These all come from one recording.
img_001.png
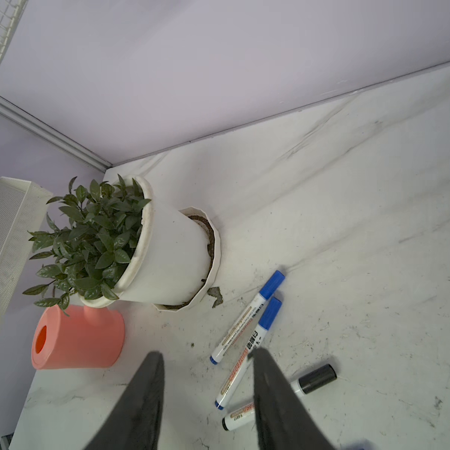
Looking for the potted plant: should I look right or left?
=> Left
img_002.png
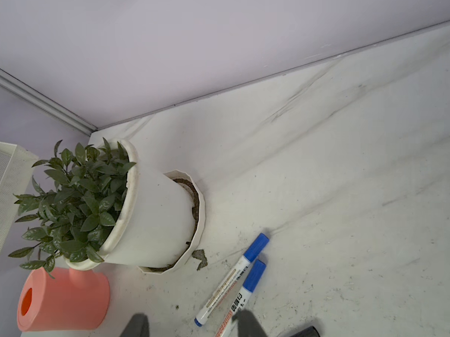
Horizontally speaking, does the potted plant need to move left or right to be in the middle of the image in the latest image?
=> Right
